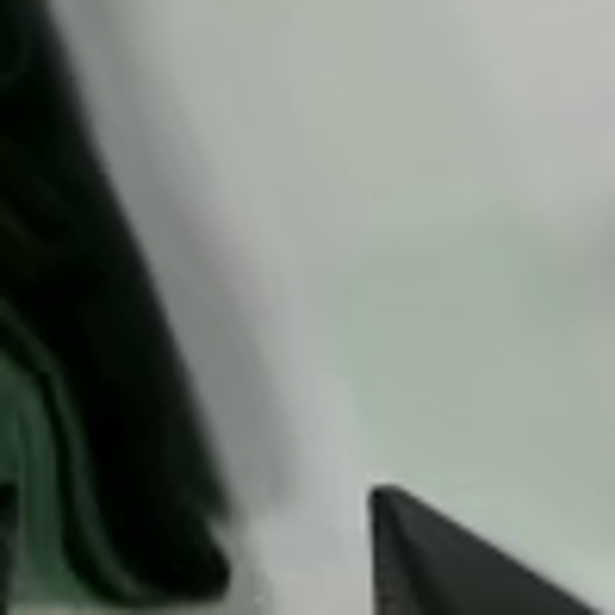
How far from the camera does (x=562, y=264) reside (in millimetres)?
176

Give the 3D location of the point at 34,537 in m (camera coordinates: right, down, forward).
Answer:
(-0.045, 0.038, 0.232)

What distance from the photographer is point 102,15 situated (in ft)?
0.713

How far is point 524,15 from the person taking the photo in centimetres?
16.6

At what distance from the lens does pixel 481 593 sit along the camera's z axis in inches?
6.36

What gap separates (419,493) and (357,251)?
0.122 feet

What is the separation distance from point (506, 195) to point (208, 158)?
5.3 cm

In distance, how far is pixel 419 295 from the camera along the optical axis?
0.635 feet

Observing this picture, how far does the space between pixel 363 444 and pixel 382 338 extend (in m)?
0.019

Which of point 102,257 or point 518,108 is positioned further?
point 102,257

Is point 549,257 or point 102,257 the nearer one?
point 549,257

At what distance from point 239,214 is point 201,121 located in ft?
0.049

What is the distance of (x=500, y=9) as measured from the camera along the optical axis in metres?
0.168

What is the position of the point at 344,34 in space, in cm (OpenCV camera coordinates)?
(0.5, -3.6, 18.5)

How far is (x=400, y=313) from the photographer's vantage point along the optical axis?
19.8 cm

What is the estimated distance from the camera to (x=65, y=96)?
230 mm

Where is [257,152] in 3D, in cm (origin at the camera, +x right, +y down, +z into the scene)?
(-0.7, -2.2, 20.5)

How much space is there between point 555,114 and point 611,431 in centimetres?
4.1

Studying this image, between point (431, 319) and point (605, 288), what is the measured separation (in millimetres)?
28

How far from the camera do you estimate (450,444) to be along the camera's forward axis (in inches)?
7.90
